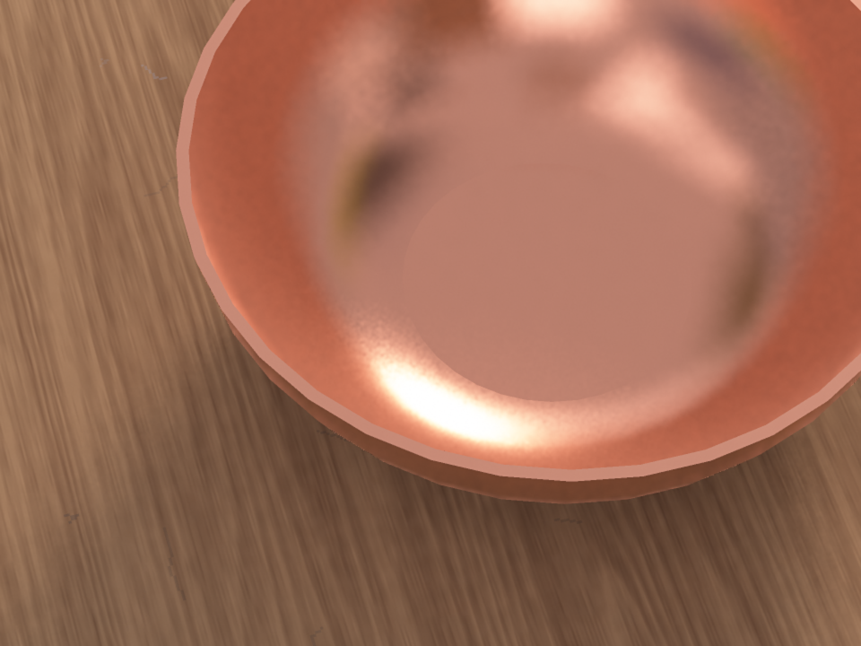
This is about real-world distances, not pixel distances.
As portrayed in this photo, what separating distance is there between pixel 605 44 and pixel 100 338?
5.97 inches

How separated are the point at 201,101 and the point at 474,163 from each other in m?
0.086

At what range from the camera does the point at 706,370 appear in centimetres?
72.2

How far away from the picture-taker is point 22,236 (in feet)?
2.454

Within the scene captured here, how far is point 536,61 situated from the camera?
76.4cm

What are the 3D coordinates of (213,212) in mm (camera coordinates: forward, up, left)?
(704, 26, 52)

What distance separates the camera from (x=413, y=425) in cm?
70.4

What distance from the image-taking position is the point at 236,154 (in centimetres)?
72.2

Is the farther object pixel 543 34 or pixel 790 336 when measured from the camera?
pixel 543 34

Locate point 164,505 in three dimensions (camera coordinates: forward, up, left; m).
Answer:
(0.705, -0.044, 0.064)

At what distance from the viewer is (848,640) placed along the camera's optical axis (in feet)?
2.258

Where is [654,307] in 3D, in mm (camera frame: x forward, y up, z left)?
(734, 4, -56)

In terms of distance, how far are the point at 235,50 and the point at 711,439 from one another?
0.149 m

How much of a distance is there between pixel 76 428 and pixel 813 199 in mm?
191

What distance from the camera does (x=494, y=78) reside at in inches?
30.06

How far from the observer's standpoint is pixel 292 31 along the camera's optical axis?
2.416ft

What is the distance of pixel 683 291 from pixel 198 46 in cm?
14.8

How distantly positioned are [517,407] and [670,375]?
39 millimetres

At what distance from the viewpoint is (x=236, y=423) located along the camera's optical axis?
71.8 cm
